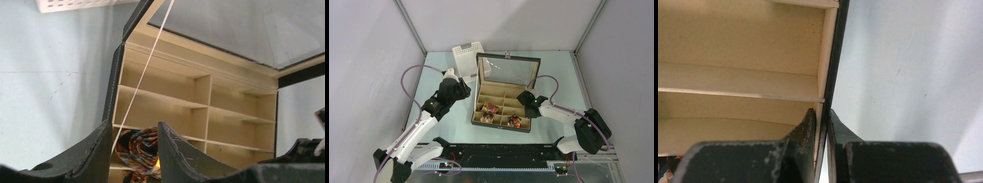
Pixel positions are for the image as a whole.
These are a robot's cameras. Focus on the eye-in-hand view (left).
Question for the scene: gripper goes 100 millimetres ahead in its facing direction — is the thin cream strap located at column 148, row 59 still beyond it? Yes.
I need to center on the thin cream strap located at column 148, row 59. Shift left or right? Right.
